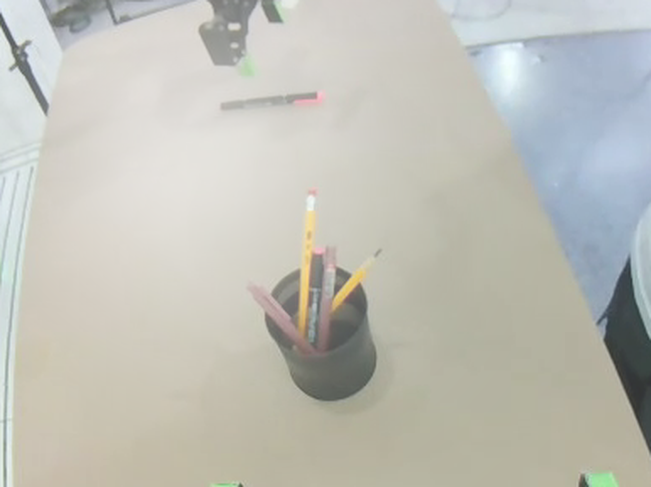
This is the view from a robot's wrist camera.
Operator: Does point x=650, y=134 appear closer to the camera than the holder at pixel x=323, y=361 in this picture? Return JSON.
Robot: {"answer": false}
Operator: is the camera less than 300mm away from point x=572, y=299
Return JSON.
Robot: {"answer": false}
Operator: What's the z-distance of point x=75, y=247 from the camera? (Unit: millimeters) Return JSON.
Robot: {"answer_mm": 693}
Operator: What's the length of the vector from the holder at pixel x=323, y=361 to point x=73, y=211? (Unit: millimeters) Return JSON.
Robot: {"answer_mm": 427}
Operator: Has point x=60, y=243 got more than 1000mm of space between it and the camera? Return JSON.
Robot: {"answer": false}
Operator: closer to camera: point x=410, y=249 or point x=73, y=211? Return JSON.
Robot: {"answer": "point x=410, y=249"}
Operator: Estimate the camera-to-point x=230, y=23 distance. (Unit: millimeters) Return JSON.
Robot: {"answer_mm": 659}
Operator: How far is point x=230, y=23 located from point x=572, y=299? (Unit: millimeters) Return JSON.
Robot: {"answer_mm": 471}
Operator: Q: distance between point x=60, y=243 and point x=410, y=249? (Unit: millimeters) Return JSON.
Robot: {"answer_mm": 418}
